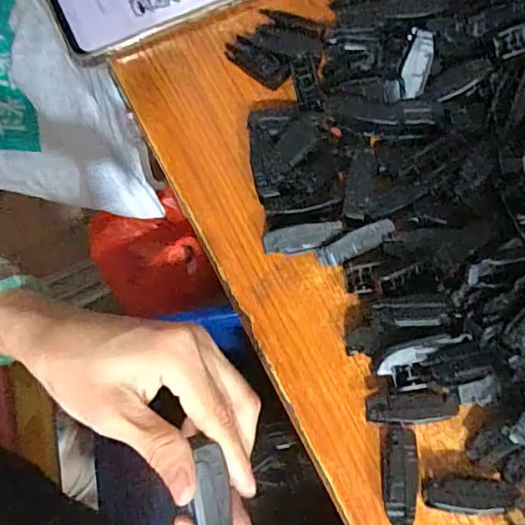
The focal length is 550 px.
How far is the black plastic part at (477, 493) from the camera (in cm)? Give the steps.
Endpoints: (423, 492), (520, 500)
Actual span ≈ 5.1 cm
Span in pixels = √((520 − 423)² + (500 − 492)²) = 97 px
Distance from the camera = focal length × actual span / span in pixels = 550 × 5.1 / 97 = 28.9 cm
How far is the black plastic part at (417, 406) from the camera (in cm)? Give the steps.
Endpoints: (365, 412), (459, 406)
Actual span ≈ 5.2 cm
Span in pixels = √((459 − 365)² + (412 − 406)²) = 94 px
Distance from the camera = focal length × actual span / span in pixels = 550 × 5.2 / 94 = 30.4 cm
